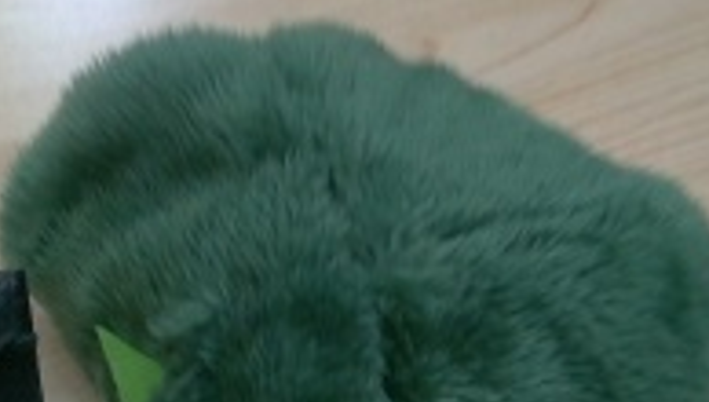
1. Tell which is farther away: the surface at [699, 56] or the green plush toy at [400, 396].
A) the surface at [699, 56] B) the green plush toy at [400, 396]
A)
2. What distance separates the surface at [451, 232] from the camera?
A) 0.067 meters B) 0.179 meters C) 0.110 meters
C)
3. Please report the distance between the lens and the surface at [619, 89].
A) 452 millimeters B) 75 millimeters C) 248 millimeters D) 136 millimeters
C)
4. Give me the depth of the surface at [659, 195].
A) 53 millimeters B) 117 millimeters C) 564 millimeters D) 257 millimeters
B)
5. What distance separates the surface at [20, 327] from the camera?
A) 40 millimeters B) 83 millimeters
B)
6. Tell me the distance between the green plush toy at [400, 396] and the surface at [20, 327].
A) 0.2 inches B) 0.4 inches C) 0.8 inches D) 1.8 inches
D)
